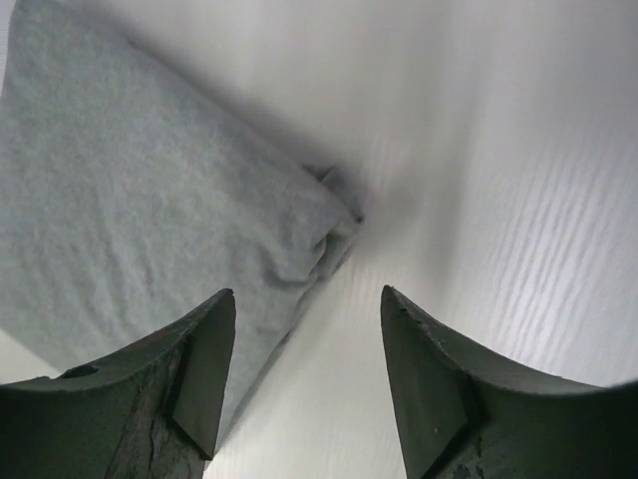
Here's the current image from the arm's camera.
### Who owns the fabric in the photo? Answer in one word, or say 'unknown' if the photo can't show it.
Unknown

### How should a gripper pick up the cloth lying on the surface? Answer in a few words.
Pinch a corner or edge gently, then lift.

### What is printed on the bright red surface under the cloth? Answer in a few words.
The surface isn't red; it's plain and whitish-grey.

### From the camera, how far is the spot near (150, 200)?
Depth: 9.1 inches.

